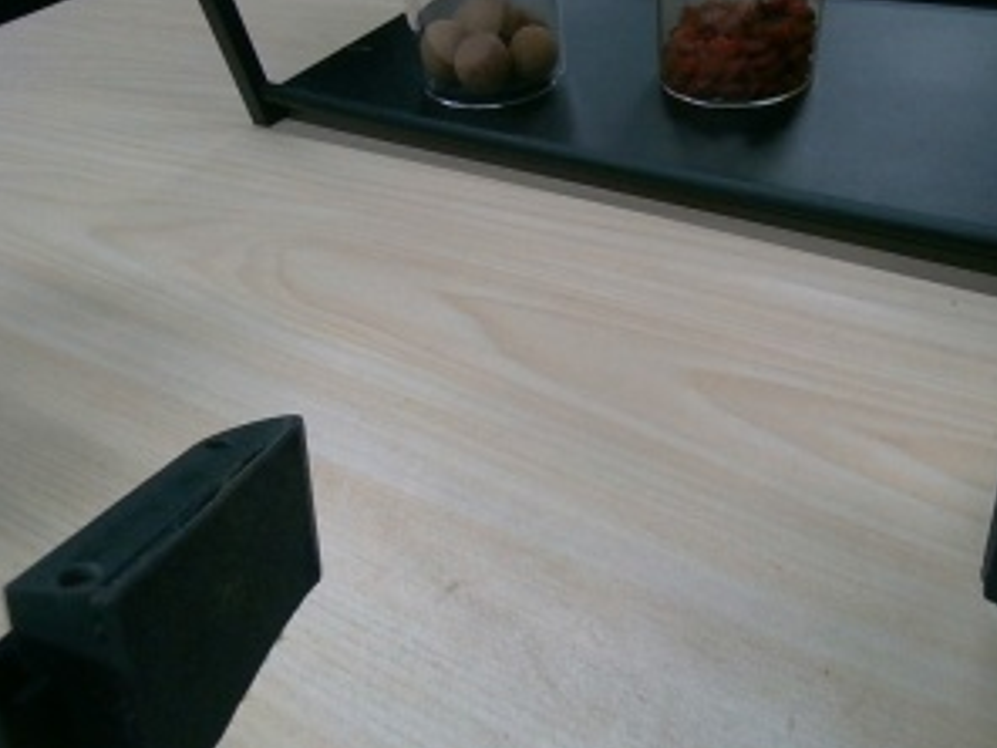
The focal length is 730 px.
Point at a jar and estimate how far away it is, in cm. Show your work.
Location: (735, 32)
Endpoints: (661, 48), (813, 48)
Span in pixels = 813 - 661 = 152 px
Real span ≈ 5.8 cm
Depth = focal length * real span / span in pixels = 730 * 5.8 / 152 = 27.9 cm
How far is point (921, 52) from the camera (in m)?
0.31
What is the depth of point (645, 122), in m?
0.29
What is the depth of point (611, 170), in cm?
26.0
